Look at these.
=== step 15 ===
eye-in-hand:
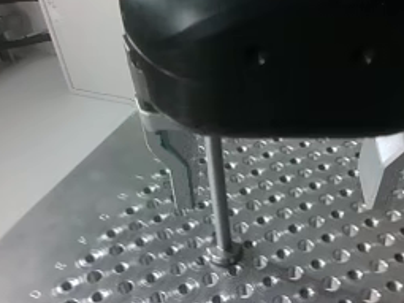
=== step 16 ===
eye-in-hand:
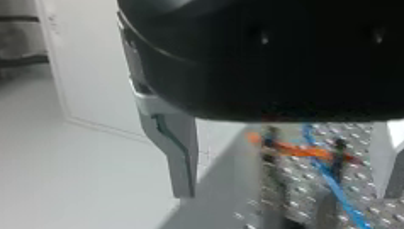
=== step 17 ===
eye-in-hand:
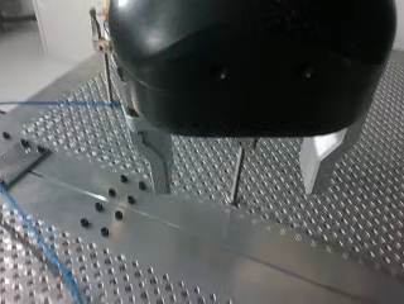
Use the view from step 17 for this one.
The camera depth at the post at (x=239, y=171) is 50.3 cm.
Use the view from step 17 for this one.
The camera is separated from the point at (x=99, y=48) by 61.4 cm.
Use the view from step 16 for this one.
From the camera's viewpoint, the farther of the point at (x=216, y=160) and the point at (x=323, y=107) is the point at (x=216, y=160).
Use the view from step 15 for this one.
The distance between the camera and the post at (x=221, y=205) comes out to 24.0 cm.
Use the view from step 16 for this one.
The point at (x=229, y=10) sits 8.1 cm from the camera.
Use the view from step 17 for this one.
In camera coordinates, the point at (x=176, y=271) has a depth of 45.1 cm.
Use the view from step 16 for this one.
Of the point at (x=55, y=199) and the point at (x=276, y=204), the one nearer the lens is the point at (x=276, y=204).
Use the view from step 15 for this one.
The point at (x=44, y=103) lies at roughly 176.2 cm from the camera.
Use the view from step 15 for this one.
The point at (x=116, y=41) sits 155.2 cm from the camera.
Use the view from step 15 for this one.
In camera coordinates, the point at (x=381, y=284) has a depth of 24.0 cm.
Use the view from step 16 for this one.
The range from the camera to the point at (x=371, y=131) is 49.0 cm.
